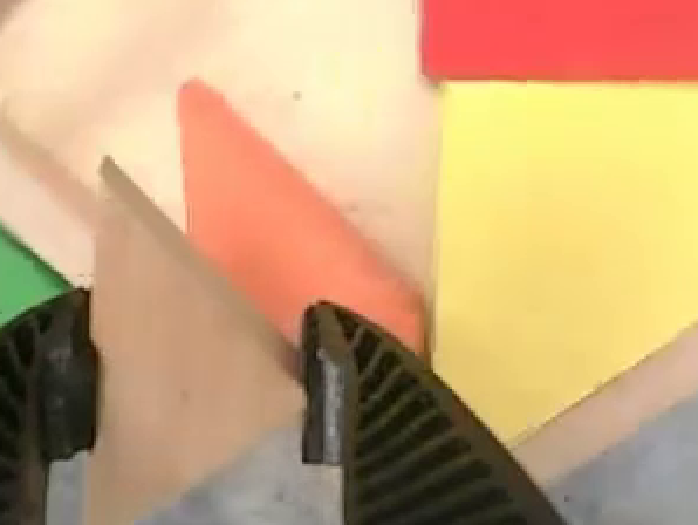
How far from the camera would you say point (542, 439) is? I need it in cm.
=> around 17.2 centimetres
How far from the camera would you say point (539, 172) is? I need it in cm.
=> around 14.8 centimetres
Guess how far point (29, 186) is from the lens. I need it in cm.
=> around 15.7 centimetres
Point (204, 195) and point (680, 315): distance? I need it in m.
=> around 0.070 metres
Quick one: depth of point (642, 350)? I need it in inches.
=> around 6.3 inches
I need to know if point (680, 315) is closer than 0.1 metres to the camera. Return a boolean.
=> false
